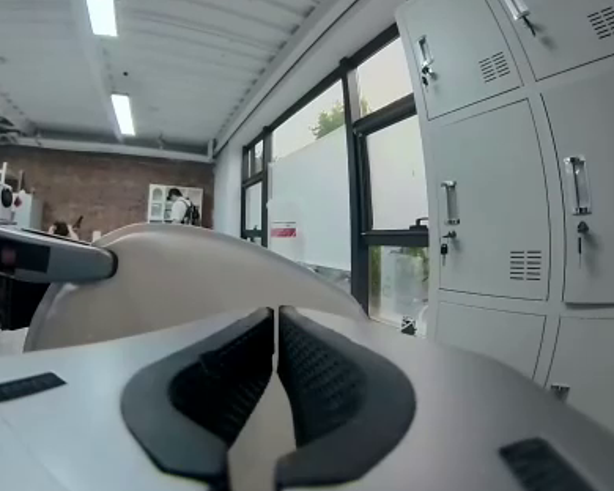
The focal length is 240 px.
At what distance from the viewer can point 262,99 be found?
99.65 inches

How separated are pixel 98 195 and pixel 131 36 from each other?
124.05 inches

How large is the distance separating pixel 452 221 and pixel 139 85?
11.427 ft

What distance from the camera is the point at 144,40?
1406mm

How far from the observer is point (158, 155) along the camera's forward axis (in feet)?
12.196

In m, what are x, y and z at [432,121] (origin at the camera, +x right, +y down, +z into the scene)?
(0.363, -0.328, 0.575)

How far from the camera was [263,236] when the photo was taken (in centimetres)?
333.0

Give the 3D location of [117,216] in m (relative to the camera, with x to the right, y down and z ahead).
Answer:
(-3.464, -0.382, 3.549)

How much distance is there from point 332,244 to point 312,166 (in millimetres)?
849

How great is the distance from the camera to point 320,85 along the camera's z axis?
210.4cm

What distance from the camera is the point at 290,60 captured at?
1823 millimetres

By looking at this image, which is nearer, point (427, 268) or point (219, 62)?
point (427, 268)

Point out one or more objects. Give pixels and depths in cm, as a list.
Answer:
- cushion (177,257): 17.3 cm

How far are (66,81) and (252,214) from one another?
333.5cm

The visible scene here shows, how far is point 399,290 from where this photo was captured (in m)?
1.703

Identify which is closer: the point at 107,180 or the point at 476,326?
the point at 476,326

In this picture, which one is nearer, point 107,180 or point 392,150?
point 392,150

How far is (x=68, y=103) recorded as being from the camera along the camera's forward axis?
201.3cm
